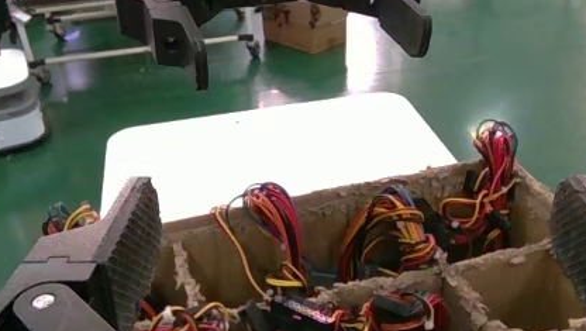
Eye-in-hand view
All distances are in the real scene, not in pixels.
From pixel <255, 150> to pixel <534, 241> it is 0.619 metres.
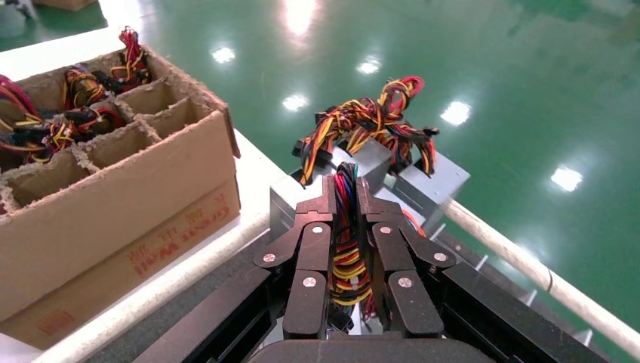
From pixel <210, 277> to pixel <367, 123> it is 0.284 metres.
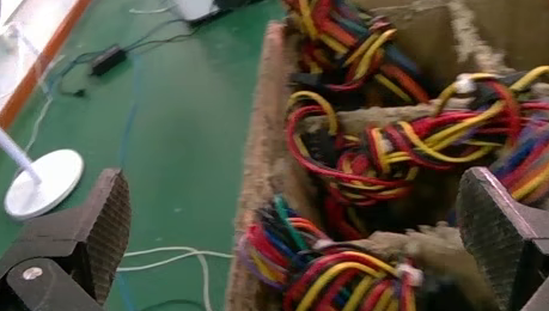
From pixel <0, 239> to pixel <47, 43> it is 1.386 metres.
